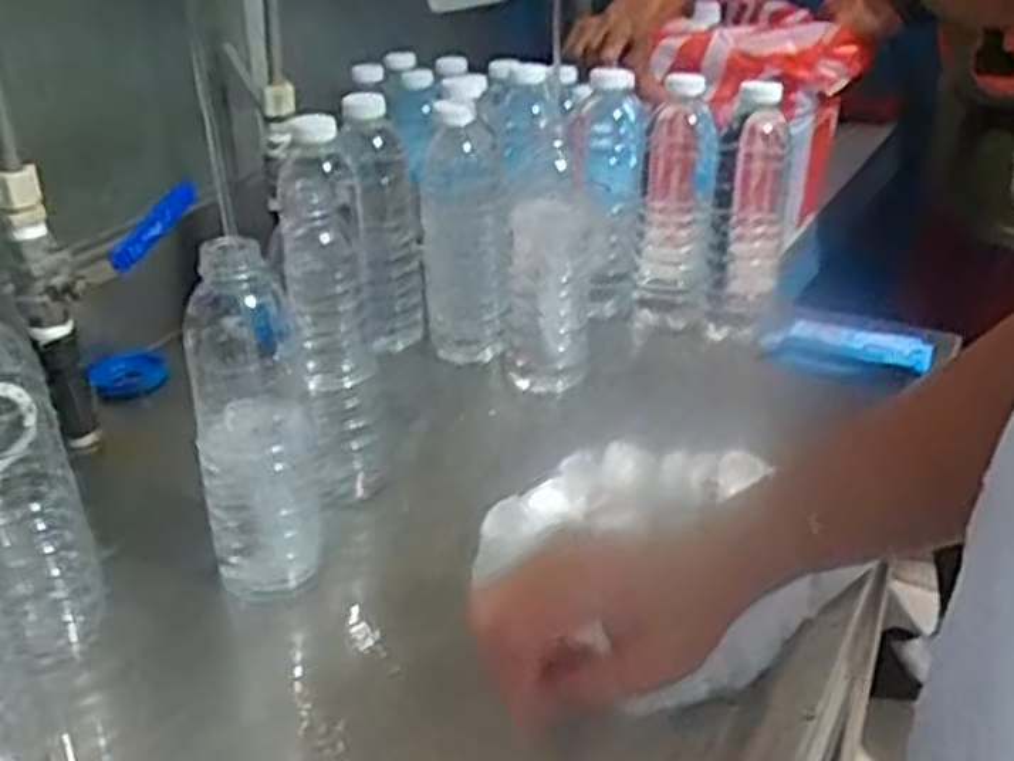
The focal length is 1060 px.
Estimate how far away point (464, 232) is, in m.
0.799
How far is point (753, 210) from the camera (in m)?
0.819
